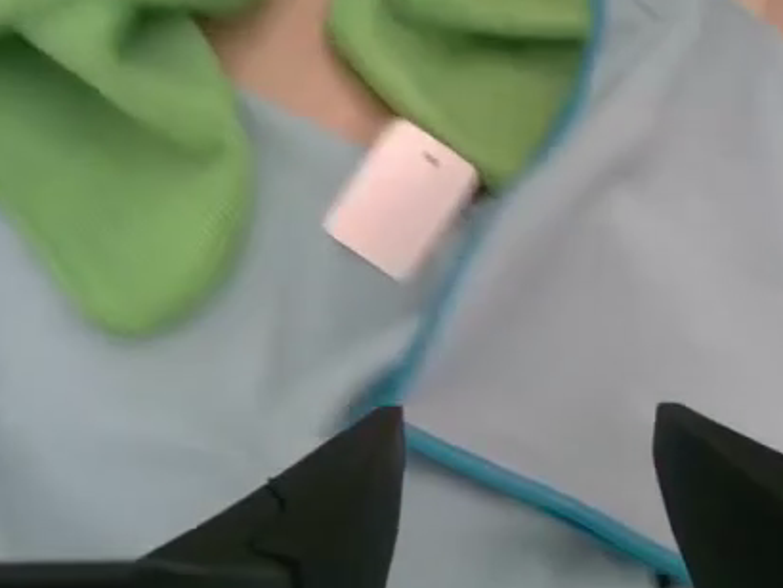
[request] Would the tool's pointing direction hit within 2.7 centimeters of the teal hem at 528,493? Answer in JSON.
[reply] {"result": false}
